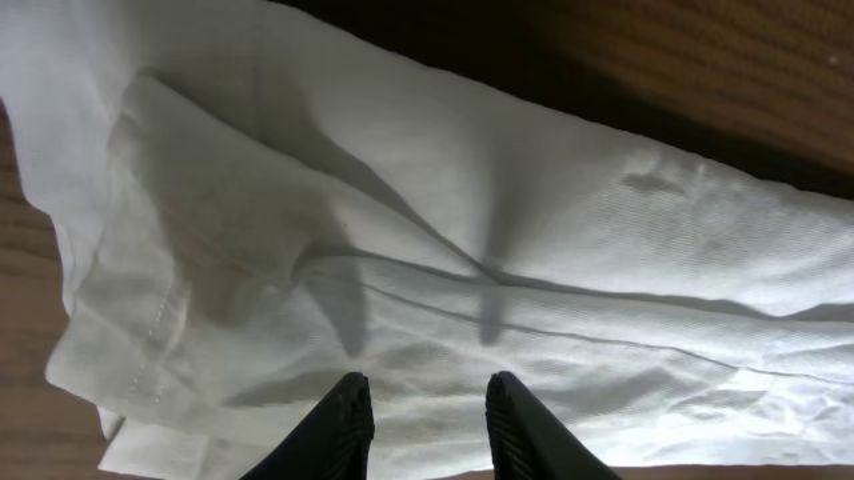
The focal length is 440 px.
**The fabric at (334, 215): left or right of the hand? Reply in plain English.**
Left, as far as I can tell.

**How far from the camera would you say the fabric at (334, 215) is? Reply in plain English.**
Close to 8.5 cm.

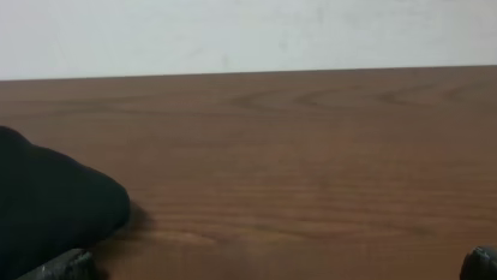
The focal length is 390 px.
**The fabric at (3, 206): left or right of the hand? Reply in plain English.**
Left, as far as I can tell.

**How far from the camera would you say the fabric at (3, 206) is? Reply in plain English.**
Close to 22.5 cm.

